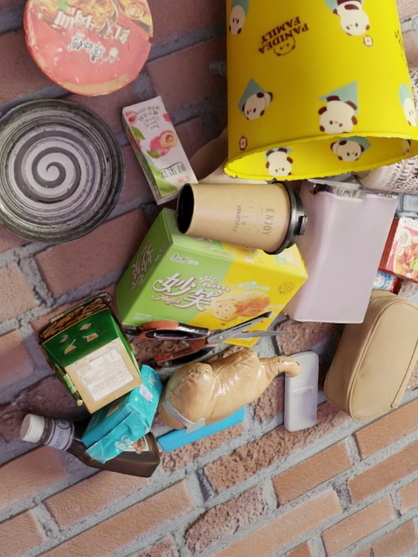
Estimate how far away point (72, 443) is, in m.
0.960
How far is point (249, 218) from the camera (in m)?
0.814
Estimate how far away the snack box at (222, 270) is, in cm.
94.6
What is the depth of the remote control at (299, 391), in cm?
113.9
